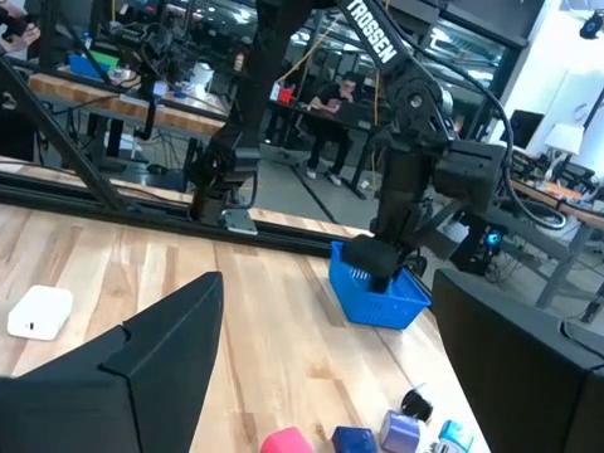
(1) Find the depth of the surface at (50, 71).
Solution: About 145.3 cm.
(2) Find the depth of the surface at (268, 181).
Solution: About 394.8 cm.
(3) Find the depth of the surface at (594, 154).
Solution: About 370.0 cm.
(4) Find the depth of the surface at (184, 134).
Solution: About 158.8 cm.
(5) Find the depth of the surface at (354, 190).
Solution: About 470.1 cm.
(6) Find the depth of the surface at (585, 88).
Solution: About 503.3 cm.
